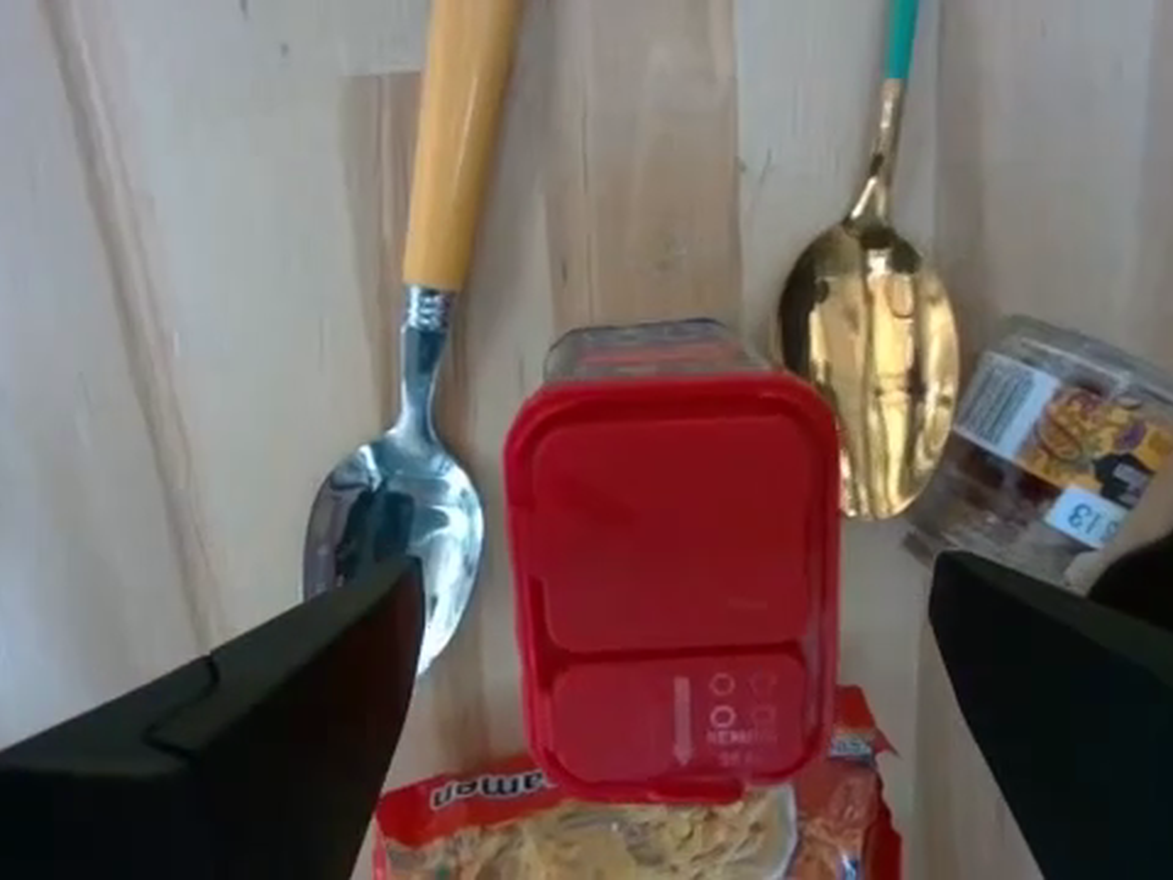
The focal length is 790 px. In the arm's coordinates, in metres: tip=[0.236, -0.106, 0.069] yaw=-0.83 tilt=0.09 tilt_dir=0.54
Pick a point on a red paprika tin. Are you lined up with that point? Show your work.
Red paprika tin: at (675, 448)
Going straight down, the gripper lands at: (679, 579)
Gap right in the image ≈ -0.001 m
Gap up in the image ≈ 0.018 m
Image right, in the arm's axes = (cos(yaw), sin(yaw)) = (cos(-0.83), sin(-0.83)) = (0.675, -0.738)
Image up, in the arm's axes = (-sin(yaw), cos(yaw)) = (0.738, 0.675)
Move = gap right · image right + gap up · image up = -0.001 · (0.675, -0.738) + 0.018 · (0.738, 0.675) = (0.013, 0.013) m
Target = tip + move = (0.236, -0.106) + (0.013, 0.013) = (0.249, -0.093) m
Distance to move = √(0.013² + 0.013²) = 0.018 m
Lined up (within 0.02 m)? 0.018 < 0.02, so yes
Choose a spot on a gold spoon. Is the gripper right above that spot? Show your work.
Gold spoon: at (863, 316)
Going straight down, the gripper lands at: (679, 579)
Gap right in the image ≈ 0.043 m
Gap up in the image ≈ 0.031 m
Image right, in the arm's axes = (cos(yaw), sin(yaw)) = (cos(-0.83), sin(-0.83)) = (0.675, -0.738)
Image up, in the arm's axes = (-sin(yaw), cos(yaw)) = (0.738, 0.675)
Move = gap right · image right + gap up · image up = 0.043 · (0.675, -0.738) + 0.031 · (0.738, 0.675) = (0.052, -0.011) m
Target = tip + move = (0.236, -0.106) + (0.052, -0.011) = (0.288, -0.117) m
Distance to move = √(0.052² + (-0.011)²) = 0.053 m
Lined up (within 0.02 m)? 0.053 ≥ 0.02, so no
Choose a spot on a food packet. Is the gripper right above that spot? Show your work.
Food packet: at (480, 827)
Going straight down, the gripper lands at: (679, 579)
Gap right in the image ≈ -0.040 m
Gap up in the image ≈ -0.092 m
Image right, in the arm's axes = (cos(yaw), sin(yaw)) = (cos(-0.83), sin(-0.83)) = (0.675, -0.738)
Image up, in the arm's axes = (-sin(yaw), cos(yaw)) = (0.738, 0.675)
Move = gap right · image right + gap up · image up = -0.040 · (0.675, -0.738) + (-0.092) · (0.738, 0.675) = (-0.095, -0.033) m
Target = tip + move = (0.236, -0.106) + (-0.095, -0.033) = (0.141, -0.139) m
Distance to move = √((-0.095)² + (-0.033)²) = 0.101 m
Lined up (within 0.02 m)? 0.101 ≥ 0.02, so no
